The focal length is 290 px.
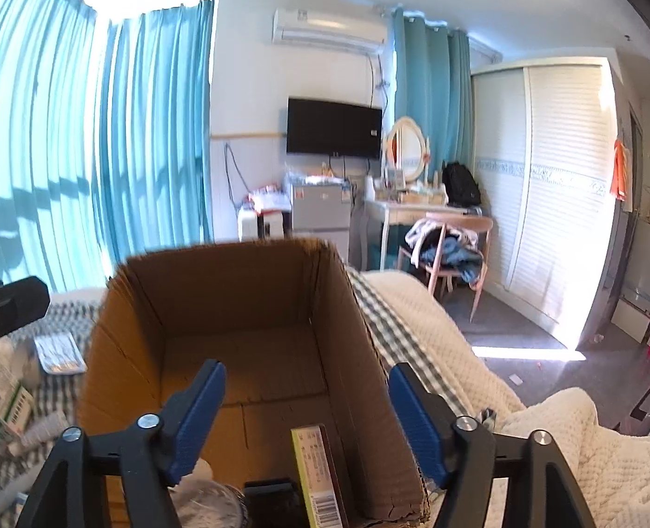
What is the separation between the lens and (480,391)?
0.344 meters

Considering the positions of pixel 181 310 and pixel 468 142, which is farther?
pixel 468 142

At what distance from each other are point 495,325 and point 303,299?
6.294 ft

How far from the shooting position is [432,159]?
2.241 m

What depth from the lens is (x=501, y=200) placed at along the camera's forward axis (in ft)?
6.857

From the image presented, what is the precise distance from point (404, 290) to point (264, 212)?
1272mm

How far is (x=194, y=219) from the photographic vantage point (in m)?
1.998

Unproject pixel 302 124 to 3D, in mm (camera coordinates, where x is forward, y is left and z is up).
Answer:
(1872, 143, 996)

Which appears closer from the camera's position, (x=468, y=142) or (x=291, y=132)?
(x=291, y=132)

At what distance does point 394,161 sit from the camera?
213.6cm

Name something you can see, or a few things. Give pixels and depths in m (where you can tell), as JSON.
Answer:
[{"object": "green-white carton", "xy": [6, 405]}, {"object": "open cardboard box", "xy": [234, 303], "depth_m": 0.321}, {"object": "white tube", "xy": [43, 431]}, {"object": "dark floor", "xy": [539, 334], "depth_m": 1.645}, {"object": "cream knitted blanket", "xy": [573, 426]}, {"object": "foil blister pack", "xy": [60, 354]}]

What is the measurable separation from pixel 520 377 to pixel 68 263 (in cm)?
278.7

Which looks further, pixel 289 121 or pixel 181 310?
pixel 289 121

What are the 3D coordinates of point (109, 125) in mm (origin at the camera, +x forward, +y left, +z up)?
(1522, 1580, 1100)

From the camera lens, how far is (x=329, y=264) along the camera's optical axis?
295 millimetres

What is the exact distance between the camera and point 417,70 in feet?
6.376

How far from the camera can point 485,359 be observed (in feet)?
4.624
